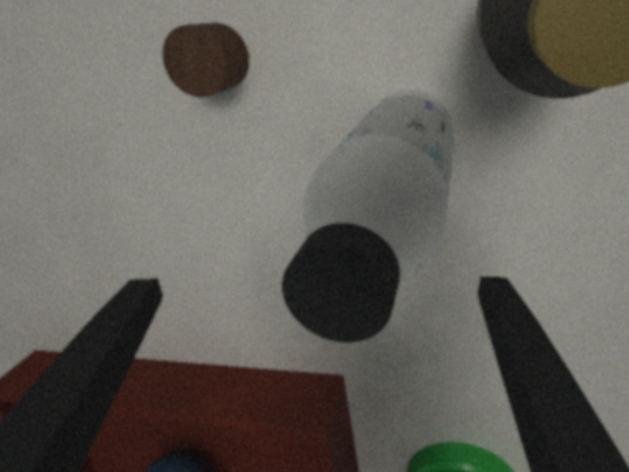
Out of the tray @ [251, 469] and the bottle @ [381, 203], which is closer in? The bottle
Tell me if pixel [479, 114] is farther away than pixel [121, 94]. Reply YES or NO. NO
Estimate depth: the cylinder @ [205, 58]. 23.3 centimetres
Which one is more in the foreground, pixel [509, 231] or pixel [336, 398]? Pixel [509, 231]
